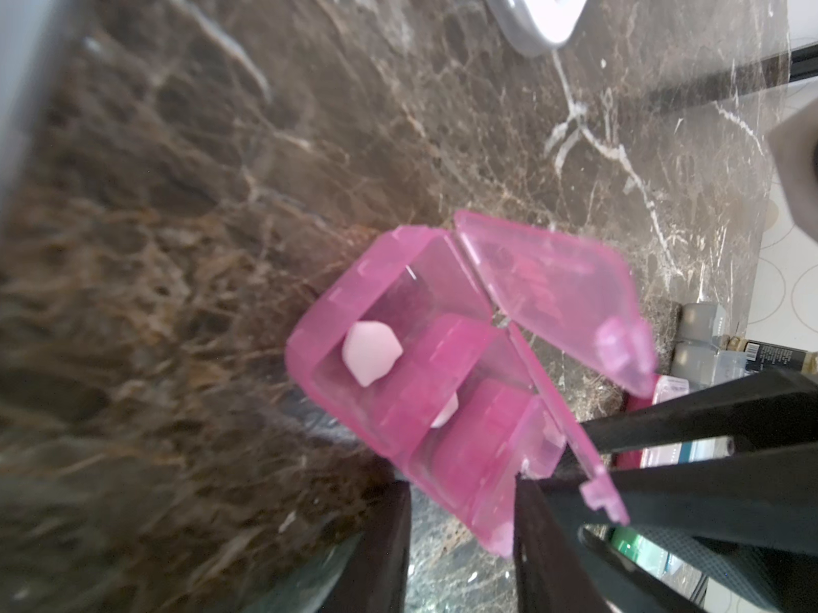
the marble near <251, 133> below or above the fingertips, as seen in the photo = Above.
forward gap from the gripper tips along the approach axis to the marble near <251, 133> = 0.8 cm.
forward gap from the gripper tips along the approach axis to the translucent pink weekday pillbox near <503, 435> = 0.8 cm.
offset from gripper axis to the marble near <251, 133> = 3.9 cm left and 8.6 cm up.
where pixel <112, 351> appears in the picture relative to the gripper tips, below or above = Above.
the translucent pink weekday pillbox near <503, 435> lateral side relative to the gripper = Right.
